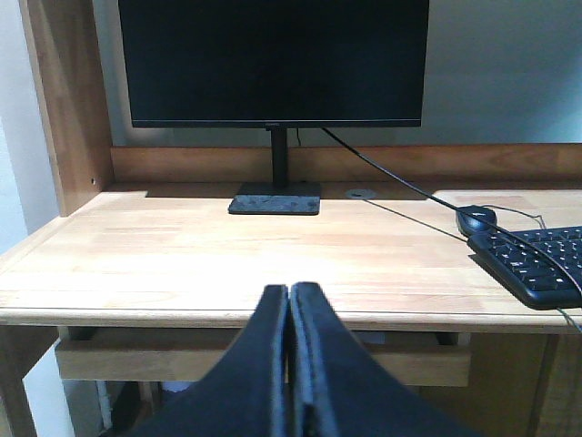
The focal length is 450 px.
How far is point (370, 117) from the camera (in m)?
0.833
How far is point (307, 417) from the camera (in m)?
0.070
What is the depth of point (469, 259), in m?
0.671
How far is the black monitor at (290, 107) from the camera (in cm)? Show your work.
Real span ≈ 53.9 cm
Edge pixels: (130, 107), (421, 107)
Span in pixels = 421 - 130 = 291 px
Depth = focal length · real span / span in pixels = 450 · 53.9 / 291 = 83.4 cm
